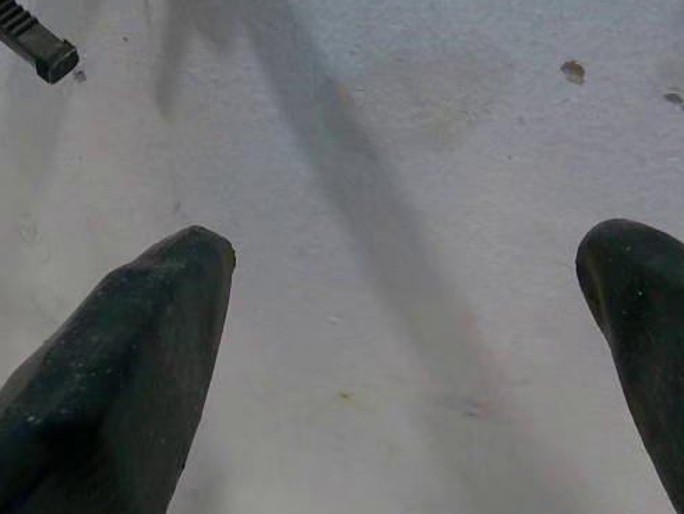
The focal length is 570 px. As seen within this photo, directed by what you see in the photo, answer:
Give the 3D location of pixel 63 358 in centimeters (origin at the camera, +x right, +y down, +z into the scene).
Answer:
(-3.0, 1.1, 6.3)

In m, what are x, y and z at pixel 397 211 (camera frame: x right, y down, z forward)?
(0.027, -0.022, 0.274)

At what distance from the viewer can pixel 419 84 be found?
233 mm

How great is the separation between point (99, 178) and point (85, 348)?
12.31 inches

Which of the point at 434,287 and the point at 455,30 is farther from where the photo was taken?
the point at 434,287

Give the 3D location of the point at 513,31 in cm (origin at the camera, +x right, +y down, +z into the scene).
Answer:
(6.5, -8.5, 20.5)

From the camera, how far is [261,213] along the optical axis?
1.017 ft

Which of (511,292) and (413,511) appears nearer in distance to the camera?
(511,292)

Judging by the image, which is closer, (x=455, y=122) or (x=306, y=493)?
(x=455, y=122)

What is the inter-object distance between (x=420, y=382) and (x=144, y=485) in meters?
0.271

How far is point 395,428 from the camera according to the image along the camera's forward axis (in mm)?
358

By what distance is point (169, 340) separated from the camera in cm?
7.3

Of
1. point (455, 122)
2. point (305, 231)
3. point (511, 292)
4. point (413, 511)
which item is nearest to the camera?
point (455, 122)

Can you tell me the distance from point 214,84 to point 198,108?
0.018 m

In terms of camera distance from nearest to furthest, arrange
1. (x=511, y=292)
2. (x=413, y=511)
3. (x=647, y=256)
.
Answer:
(x=647, y=256)
(x=511, y=292)
(x=413, y=511)

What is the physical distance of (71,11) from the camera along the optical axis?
0.287 meters

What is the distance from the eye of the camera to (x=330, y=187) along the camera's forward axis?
0.926 feet

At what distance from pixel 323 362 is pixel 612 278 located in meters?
0.280

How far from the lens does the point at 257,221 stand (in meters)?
0.315

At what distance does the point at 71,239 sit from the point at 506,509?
1.103ft

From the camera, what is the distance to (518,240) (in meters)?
0.252

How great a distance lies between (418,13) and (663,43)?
91 mm

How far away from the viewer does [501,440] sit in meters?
0.325
